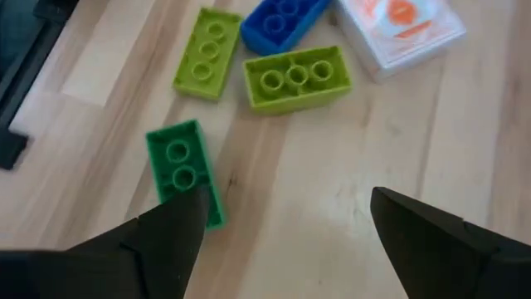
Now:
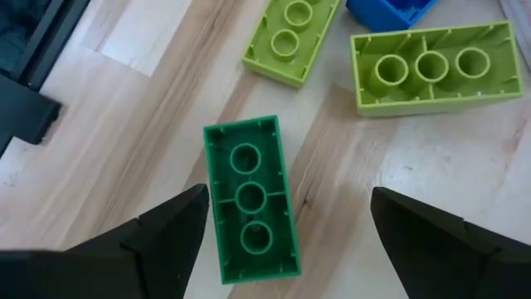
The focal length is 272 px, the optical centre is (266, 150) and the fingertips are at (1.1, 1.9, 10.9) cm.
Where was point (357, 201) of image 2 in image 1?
[269, 174]
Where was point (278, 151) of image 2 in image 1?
[199, 142]
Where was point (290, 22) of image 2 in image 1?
[205, 56]
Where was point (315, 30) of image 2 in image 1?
[223, 60]
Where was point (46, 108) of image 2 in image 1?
[15, 141]
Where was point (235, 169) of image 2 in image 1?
[170, 160]
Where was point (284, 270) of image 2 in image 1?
[212, 224]
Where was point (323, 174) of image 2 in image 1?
[242, 159]
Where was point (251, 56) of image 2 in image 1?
[179, 82]
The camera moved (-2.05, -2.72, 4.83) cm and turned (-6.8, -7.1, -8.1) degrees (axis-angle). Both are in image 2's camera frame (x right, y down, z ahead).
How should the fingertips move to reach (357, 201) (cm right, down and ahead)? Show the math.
Match in image 1: (269, 174)
Lens distortion: small
With the camera's turn undone = (269, 174) rotated by (6.8, 7.1, 8.1) degrees = (302, 144)
Disparity in y = 144 - 201 = -57 px
Pixels from centre = 144 - 150 = -6 px
Depth = (focal length × move down - pixels from centre × move ahead) / disparity = (272 × (-2.72) - (-6) × 4.83) / (-57) = (-739.84 - (-28.98)) / (-57) = -710.86 / (-57) = 12.5 cm
Right of the camera = (x - centre x) × depth / focal length = (357 - 266) × 12.5 / 272 = 4.2 cm
Down from the camera = (y - centre y) × depth / focal length = (201 - 150) × 12.5 / 272 = 2.3 cm
Offset = (right, down, depth) - fingertips = (4.2, 2.3, 12.5) - (1.1, 1.9, 10.9) = (3.1, 0.4, 1.6) cm
Would closing now pinch that exact spot? maybe
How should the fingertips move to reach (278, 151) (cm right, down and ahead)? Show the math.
Match in image 1: (199, 142)
Lens distortion: small
With the camera's turn undone = (199, 142) rotated by (6.8, 7.1, 8.1) degrees = (237, 103)
Disparity in y = 103 - 151 = -48 px
Pixels from centre = 103 - 150 = -47 px
Depth = (focal length × move down - pixels from centre × move ahead) / disparity = (272 × (-2.72) - (-47) × 4.83) / (-48) = (-739.84 - (-227.01)) / (-48) = -512.83 / (-48) = 10.7 cm
Right of the camera = (x - centre x) × depth / focal length = (278 - 266) × 10.7 / 272 = 0.5 cm
Down from the camera = (y - centre y) × depth / focal length = (151 - 150) × 10.7 / 272 = 0.0 cm
Offset = (right, down, depth) - fingertips = (0.5, 0.0, 10.7) - (1.1, 1.9, 10.9) = (-0.6, -1.9, -0.2) cm
Would closing now pinch that exact spot? maybe
